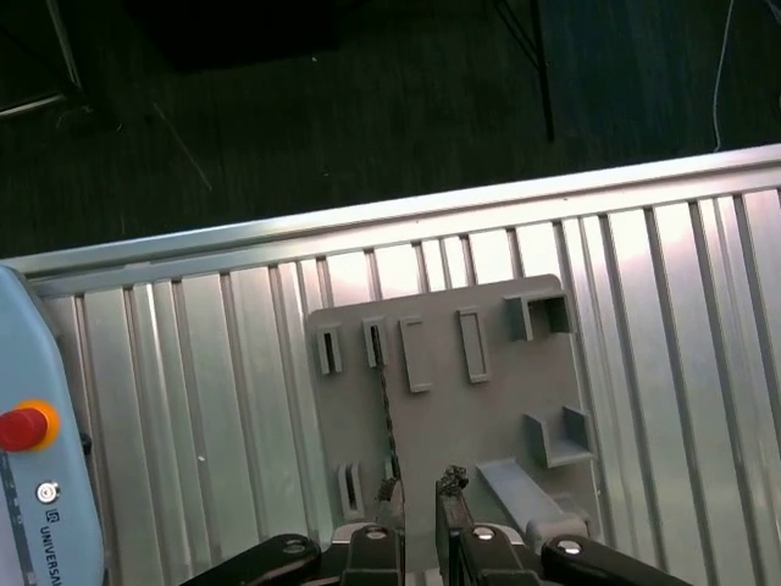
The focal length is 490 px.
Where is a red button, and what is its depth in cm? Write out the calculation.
Pixel: (22, 426)
Edge pixels: (24, 408), (24, 449)
Size in the image = 449 − 408 = 41 px
True size ≈ 2.8 cm
Distance from the camera = focal length × true size / size in the image = 490 × 2.8 / 41 = 33.5 cm
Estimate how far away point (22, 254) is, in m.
1.236
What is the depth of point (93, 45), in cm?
127.0
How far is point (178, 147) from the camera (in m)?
1.261
